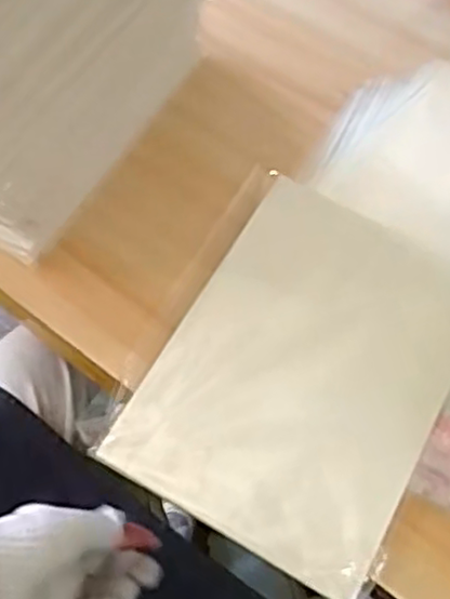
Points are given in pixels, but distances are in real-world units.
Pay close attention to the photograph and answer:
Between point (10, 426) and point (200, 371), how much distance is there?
0.595 feet

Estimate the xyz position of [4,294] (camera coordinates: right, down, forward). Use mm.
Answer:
(-169, -4, 561)

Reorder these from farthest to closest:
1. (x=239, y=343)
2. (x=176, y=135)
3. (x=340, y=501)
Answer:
1. (x=176, y=135)
2. (x=239, y=343)
3. (x=340, y=501)

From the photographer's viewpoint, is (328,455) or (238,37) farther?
(238,37)

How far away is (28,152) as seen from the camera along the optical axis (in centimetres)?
48.0

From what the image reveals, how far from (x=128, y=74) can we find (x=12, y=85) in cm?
14.3

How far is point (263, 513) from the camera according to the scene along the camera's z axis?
478 millimetres

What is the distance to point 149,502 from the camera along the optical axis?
586 mm

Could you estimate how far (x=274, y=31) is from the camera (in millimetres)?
661

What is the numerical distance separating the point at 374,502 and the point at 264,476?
0.073 meters

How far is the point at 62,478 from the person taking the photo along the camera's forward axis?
23.21 inches

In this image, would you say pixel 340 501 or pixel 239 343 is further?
pixel 239 343

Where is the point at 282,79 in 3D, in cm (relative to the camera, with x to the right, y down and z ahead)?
(5.2, -19.9, 64.3)

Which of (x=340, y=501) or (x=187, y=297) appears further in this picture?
(x=187, y=297)

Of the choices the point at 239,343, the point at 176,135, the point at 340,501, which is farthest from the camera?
the point at 176,135

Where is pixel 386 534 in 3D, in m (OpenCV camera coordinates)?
(0.102, 0.148, 0.469)

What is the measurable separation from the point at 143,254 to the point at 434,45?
0.343 meters

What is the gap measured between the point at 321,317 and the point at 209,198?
0.441 feet

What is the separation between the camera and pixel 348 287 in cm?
55.3

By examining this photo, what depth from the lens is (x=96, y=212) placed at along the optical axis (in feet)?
1.908

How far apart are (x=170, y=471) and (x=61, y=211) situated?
0.209m

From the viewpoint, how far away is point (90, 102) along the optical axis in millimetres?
524

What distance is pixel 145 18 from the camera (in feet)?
1.754
